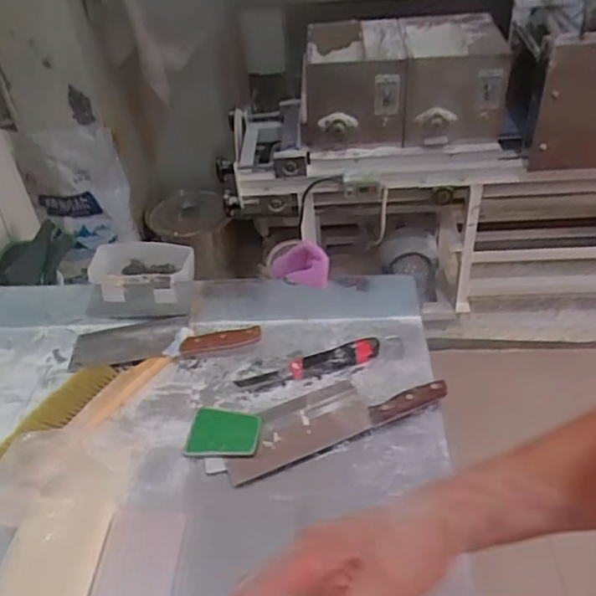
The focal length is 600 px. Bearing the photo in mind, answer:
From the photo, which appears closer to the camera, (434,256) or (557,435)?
(557,435)

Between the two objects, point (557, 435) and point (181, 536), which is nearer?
point (557, 435)

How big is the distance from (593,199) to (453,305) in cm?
78.3

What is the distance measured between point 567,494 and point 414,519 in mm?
106

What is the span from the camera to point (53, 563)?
68.7 centimetres

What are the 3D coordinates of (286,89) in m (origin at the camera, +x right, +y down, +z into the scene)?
(-0.038, -0.707, 2.048)

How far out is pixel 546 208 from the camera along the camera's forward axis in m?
2.41

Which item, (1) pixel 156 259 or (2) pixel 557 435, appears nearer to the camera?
(2) pixel 557 435

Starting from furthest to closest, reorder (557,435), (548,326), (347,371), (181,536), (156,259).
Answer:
(548,326) > (156,259) > (347,371) > (181,536) > (557,435)

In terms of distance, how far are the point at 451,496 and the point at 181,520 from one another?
465mm

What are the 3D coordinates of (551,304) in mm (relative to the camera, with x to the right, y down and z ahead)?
(943, 23, 2253)

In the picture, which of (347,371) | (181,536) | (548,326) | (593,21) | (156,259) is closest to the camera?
(181,536)

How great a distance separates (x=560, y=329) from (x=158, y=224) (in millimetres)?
1545

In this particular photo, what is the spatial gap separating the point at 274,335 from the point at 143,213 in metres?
1.30

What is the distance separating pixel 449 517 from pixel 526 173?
1605 mm

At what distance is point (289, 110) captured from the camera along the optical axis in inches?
77.32

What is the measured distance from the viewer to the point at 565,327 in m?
2.26

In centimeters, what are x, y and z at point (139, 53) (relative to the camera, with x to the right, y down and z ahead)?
(-43.0, -66.3, 163.8)

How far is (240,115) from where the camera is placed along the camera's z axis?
5.962ft

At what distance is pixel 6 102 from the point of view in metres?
1.83

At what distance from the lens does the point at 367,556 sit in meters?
0.34

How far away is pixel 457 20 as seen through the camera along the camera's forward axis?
168.3 centimetres

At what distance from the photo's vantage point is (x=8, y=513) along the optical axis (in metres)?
0.73
